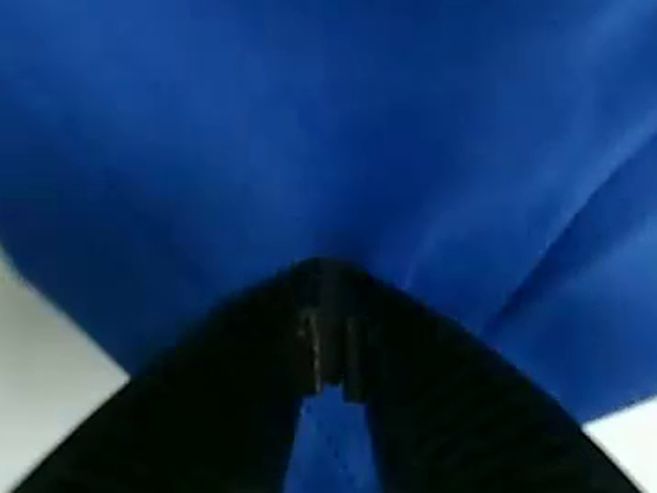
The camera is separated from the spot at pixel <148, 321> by 133 millimetres.
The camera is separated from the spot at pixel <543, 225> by 125 millimetres.
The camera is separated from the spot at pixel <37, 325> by 131 millimetres.
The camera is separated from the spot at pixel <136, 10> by 120 millimetres.
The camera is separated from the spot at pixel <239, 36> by 122 millimetres.
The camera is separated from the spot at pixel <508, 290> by 129 millimetres.
